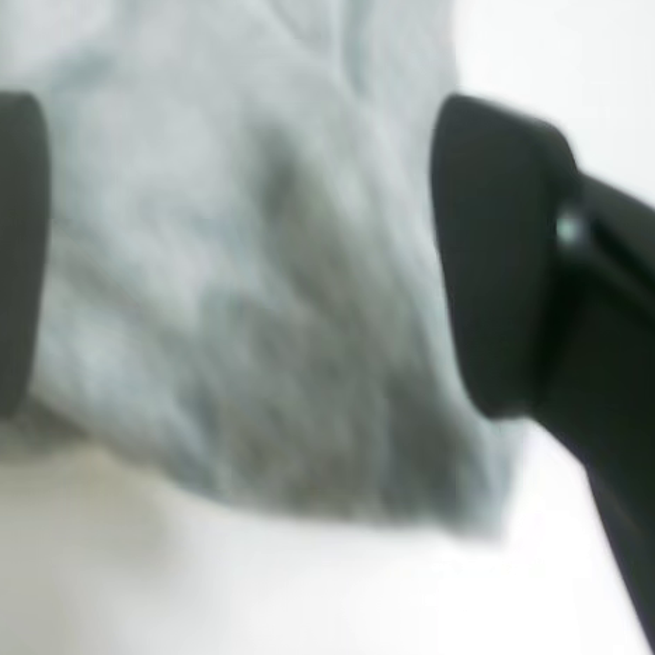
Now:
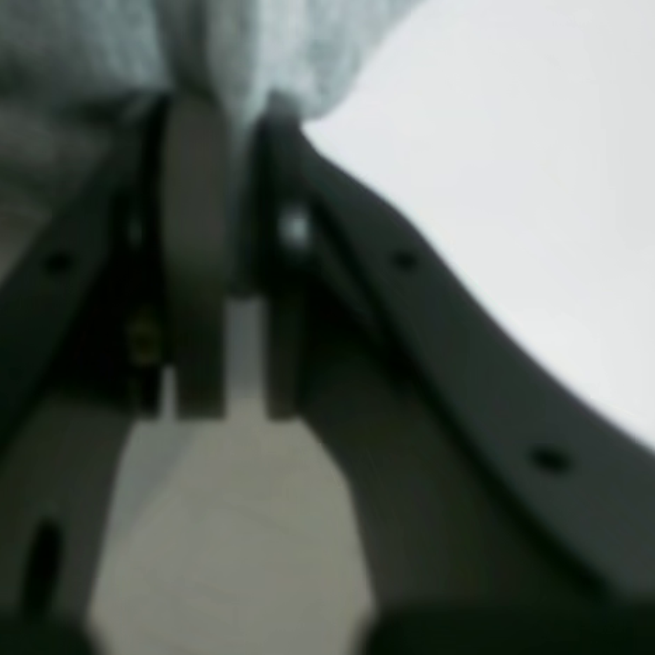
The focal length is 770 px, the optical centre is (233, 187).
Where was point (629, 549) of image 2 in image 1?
on the gripper
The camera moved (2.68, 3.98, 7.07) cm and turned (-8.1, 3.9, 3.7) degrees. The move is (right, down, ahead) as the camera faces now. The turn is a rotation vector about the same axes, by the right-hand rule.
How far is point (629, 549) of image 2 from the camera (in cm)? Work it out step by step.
In image 1: it moves with the camera, so can't triangulate
Estimated depth ≈ 5.0 cm
